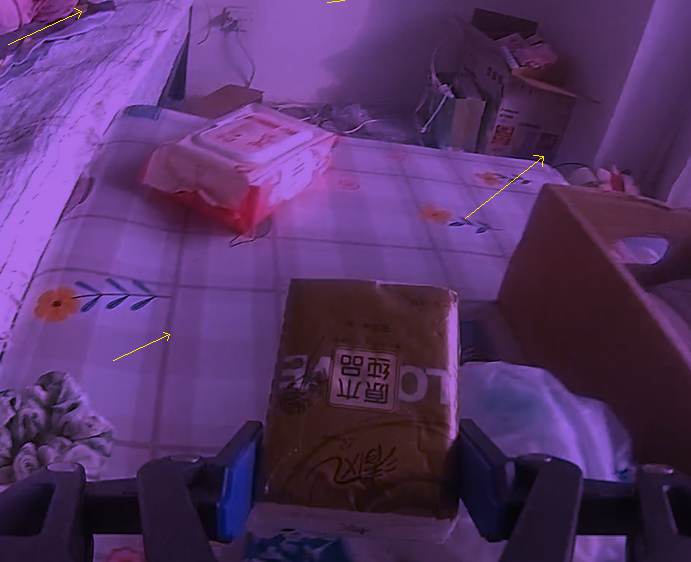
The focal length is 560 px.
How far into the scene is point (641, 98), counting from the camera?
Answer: Estimated at 60.5in.
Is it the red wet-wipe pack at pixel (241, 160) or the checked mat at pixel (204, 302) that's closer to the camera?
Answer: That's the checked mat.
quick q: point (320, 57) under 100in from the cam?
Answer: Yes
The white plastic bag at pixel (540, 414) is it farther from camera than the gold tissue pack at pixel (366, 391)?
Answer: Yes
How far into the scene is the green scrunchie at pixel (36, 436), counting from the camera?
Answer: Looks like 10.0in.
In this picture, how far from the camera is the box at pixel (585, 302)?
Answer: Somewhere near 13.8in.
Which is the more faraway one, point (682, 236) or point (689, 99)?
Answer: Point (689, 99) is farther.
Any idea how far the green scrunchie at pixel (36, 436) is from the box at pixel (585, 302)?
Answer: ~13.6in
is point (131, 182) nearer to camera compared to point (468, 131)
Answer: Yes
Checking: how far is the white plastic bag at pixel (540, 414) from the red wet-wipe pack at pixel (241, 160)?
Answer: About 13.3in, straight-line.
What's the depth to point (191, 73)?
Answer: About 74.1in.
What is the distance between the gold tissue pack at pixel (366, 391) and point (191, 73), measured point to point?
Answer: About 78.9in apart.
